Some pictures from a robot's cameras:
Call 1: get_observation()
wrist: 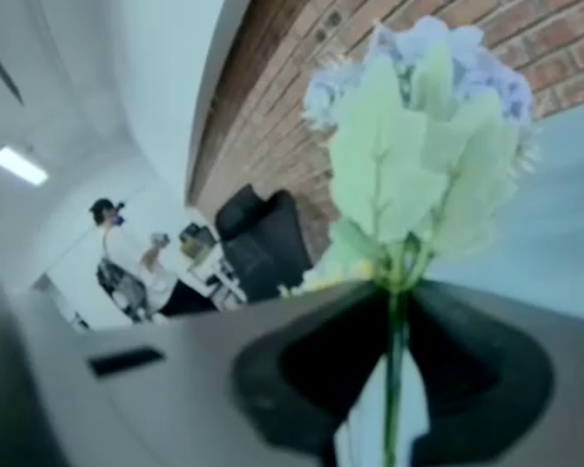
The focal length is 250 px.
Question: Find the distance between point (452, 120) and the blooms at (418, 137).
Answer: That's roughly 1.7 cm.

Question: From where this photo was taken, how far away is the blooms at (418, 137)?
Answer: Depth: 8.5 cm.

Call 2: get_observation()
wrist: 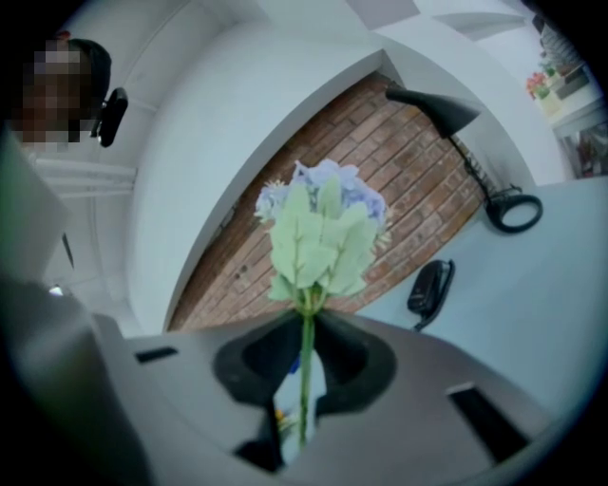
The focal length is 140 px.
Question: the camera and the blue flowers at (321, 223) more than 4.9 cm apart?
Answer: yes

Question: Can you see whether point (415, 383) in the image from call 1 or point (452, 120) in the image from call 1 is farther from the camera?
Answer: Point (415, 383) in the image from call 1, it's more distant.

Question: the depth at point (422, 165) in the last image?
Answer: 38.6 cm.

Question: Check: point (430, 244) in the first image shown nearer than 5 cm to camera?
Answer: no

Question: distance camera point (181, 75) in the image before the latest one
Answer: It's roughly 99.9 cm from the lens.

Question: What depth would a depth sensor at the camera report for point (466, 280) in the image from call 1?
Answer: 26.1 cm or so.

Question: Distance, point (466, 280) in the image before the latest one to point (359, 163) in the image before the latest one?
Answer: approx 25.3 cm

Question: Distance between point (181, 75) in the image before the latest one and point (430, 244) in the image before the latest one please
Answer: It's about 124.2 cm.

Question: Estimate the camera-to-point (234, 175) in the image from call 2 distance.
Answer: Somewhere near 44.4 cm.

